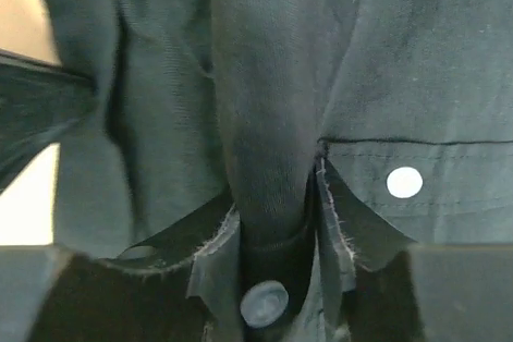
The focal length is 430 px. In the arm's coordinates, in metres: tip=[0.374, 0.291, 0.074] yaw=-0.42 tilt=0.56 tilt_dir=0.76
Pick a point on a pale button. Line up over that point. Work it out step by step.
Pale button: at (403, 181)
Going straight down, the gripper lands at: (289, 171)
Error right in the image ~ 0.053 m
Error up in the image ~ -0.023 m
Image right, in the arm's axes = (cos(yaw), sin(yaw)) = (cos(-0.42), sin(-0.42)) = (0.913, -0.408)
Image up, in the arm's axes = (-sin(yaw), cos(yaw)) = (0.408, 0.913)
Move = error right * image right + error up * image up = 0.053 * (0.913, -0.408) + (-0.023) * (0.408, 0.913) = (0.039, -0.043) m
Goal = tip + move = (0.374, 0.291) + (0.039, -0.043) = (0.413, 0.248) m
Length of the move = sqrt(0.039**2 + (-0.043)**2) = 0.058 m
Already lined up (within 0.02 m)? 0.058 >= 0.02, so no
